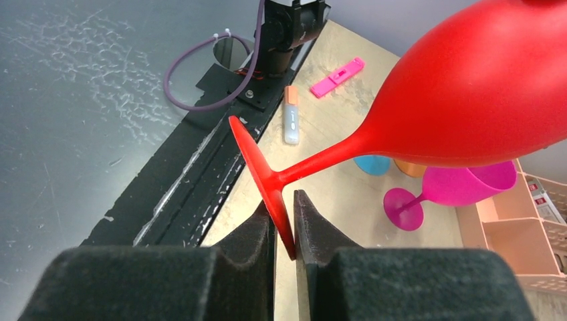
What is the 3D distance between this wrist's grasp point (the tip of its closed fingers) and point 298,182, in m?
0.296

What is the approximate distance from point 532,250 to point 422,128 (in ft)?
1.496

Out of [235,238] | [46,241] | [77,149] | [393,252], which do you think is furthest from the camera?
[77,149]

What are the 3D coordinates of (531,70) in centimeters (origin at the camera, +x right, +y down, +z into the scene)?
(9.2, -3.6, 10.9)

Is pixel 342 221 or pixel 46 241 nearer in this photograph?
pixel 46 241

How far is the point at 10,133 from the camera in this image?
0.349 metres

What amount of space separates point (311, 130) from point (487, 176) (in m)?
0.267

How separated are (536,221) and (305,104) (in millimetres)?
406

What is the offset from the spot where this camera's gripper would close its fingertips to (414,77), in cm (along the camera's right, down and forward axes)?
(5.6, -5.3, -2.5)

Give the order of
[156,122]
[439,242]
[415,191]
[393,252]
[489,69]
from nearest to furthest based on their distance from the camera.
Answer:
1. [393,252]
2. [489,69]
3. [156,122]
4. [439,242]
5. [415,191]

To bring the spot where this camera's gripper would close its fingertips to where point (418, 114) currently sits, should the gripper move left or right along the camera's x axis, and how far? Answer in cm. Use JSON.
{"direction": "right", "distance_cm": 5.7}

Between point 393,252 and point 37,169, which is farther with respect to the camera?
point 37,169

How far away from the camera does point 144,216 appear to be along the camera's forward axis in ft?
1.146

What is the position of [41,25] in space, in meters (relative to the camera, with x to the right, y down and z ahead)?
(-0.375, -0.211, 0.434)

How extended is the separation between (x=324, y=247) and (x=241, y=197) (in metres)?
0.339

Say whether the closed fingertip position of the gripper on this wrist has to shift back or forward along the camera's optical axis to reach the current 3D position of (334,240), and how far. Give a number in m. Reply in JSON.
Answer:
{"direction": "back", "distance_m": 0.067}

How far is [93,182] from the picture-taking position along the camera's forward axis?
35.1 centimetres

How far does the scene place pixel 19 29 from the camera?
0.420 m

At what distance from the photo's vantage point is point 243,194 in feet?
1.343

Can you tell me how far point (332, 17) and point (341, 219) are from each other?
0.523 m

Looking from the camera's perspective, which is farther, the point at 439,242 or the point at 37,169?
the point at 439,242

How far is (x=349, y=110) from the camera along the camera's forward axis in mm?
554

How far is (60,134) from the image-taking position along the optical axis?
36.7 centimetres

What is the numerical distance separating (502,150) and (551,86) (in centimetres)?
2.9

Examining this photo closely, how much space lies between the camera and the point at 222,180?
40.7cm

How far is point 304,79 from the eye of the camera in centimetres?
55.9

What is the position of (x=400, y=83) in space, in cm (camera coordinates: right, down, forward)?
(5.0, -3.7, 12.9)
